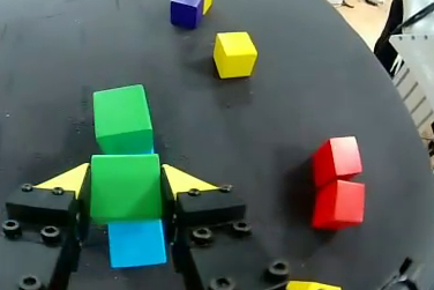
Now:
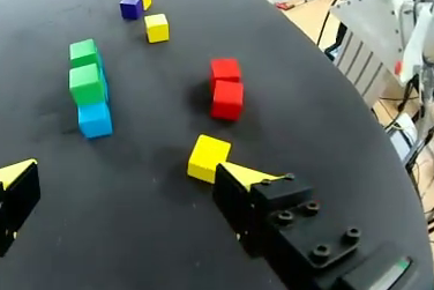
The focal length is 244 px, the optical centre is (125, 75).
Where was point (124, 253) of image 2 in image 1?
out of view
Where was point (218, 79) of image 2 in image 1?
[339, 177]
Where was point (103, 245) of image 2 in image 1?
out of view
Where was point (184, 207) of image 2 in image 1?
out of view
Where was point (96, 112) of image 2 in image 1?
[147, 245]
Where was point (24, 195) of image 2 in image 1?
on the gripper
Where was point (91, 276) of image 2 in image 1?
out of view
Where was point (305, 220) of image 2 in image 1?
on the gripper
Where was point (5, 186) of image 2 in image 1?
on the gripper
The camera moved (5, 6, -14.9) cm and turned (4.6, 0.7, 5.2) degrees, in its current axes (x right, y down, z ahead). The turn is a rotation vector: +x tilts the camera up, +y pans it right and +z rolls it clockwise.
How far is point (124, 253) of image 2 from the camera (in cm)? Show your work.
Same point in image 1: out of view, so can't triangulate
Depth ≈ 17.0 cm
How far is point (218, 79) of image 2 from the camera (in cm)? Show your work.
Same point in image 1: (339, 177)
Lens distortion: too large to triangulate
Depth ≈ 25.6 cm
